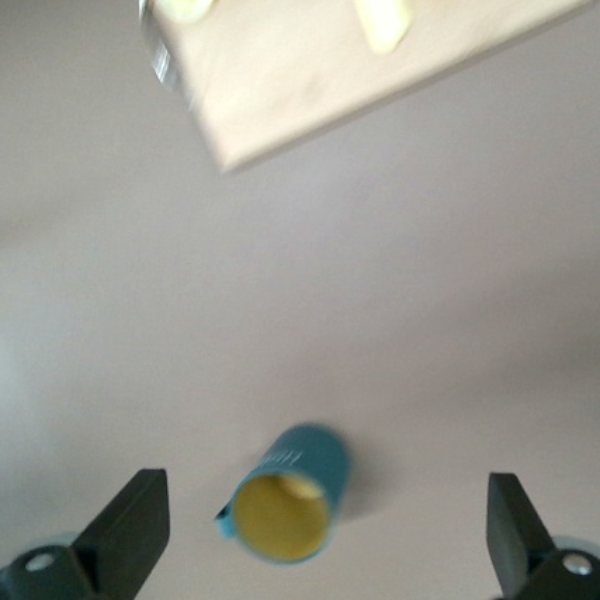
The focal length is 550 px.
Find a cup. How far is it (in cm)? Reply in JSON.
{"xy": [280, 512], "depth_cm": 46.0}
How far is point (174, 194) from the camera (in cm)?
49.0
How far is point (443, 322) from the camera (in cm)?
47.1
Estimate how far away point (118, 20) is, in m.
0.473
